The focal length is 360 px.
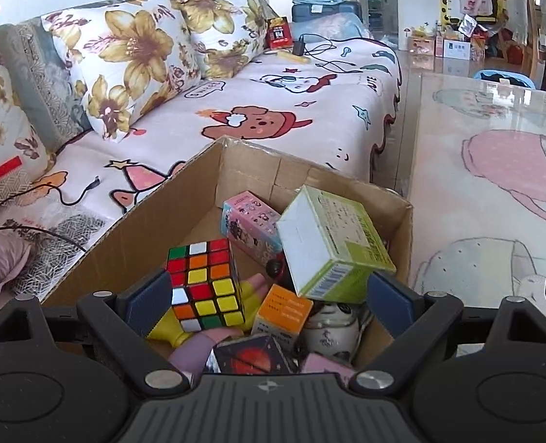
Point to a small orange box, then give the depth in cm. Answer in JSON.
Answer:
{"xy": [282, 308], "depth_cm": 26.3}

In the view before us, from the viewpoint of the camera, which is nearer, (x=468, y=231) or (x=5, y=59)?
(x=468, y=231)

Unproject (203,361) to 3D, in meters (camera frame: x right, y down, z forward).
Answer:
(-0.049, 0.100, 0.241)

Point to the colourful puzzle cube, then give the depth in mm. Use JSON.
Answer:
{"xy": [205, 282], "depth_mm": 242}

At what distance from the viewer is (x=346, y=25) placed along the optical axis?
1669 mm

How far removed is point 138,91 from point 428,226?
2.552 ft

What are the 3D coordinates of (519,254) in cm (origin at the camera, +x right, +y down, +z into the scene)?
(25.6, 4.1, 31.3)

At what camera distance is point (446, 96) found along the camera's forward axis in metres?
0.752

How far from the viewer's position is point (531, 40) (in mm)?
1852

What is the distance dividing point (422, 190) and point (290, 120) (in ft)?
1.851

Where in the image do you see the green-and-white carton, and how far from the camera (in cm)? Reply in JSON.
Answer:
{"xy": [331, 248], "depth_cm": 25.3}

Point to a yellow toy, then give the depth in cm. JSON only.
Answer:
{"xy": [175, 328], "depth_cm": 27.1}

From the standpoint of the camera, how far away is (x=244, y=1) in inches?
50.88

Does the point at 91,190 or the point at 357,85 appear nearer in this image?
the point at 91,190

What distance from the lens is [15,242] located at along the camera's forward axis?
0.422m

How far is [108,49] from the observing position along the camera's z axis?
0.751 metres

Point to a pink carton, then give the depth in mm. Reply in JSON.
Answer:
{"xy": [248, 219], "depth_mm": 354}

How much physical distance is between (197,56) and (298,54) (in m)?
0.487

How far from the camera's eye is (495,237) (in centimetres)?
34.2

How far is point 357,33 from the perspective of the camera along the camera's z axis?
167.0 cm

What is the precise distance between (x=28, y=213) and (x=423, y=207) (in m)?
0.631

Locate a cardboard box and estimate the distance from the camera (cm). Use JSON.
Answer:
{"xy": [331, 176], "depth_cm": 35.6}

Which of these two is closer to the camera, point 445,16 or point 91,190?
point 91,190
